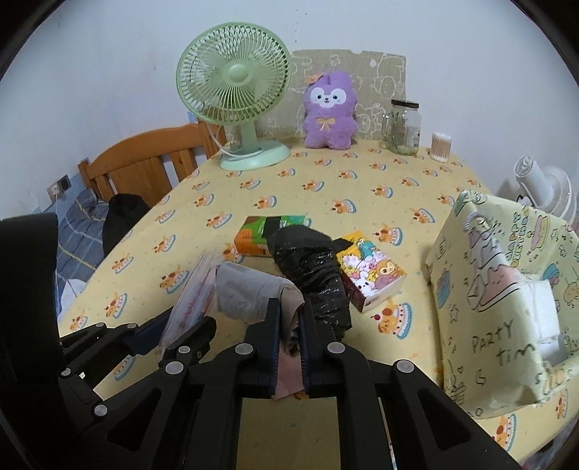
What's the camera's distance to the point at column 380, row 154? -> It's about 18.7in away.
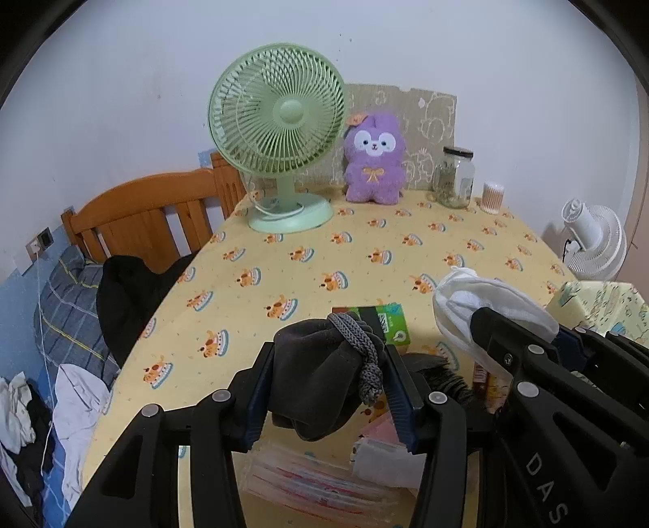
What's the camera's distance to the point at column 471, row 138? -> It's about 19.8in away.
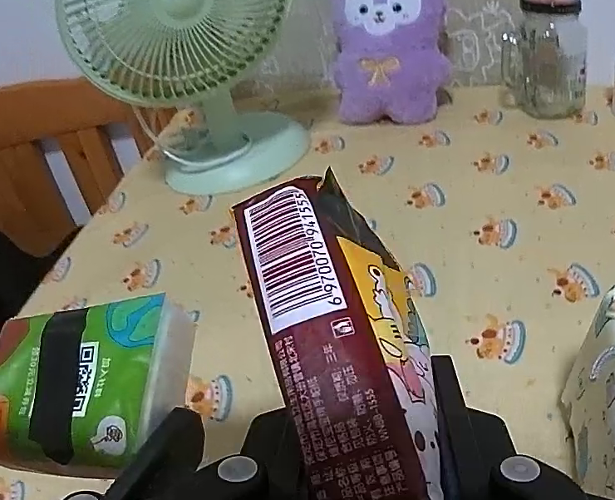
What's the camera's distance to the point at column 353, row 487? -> It's about 2.9in away.
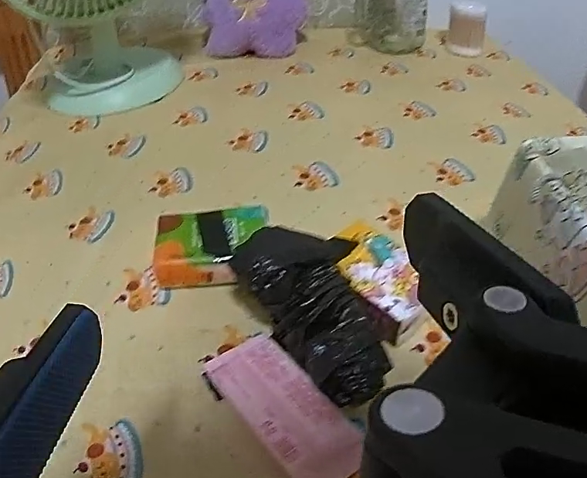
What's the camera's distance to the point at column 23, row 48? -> It's about 23.8in away.
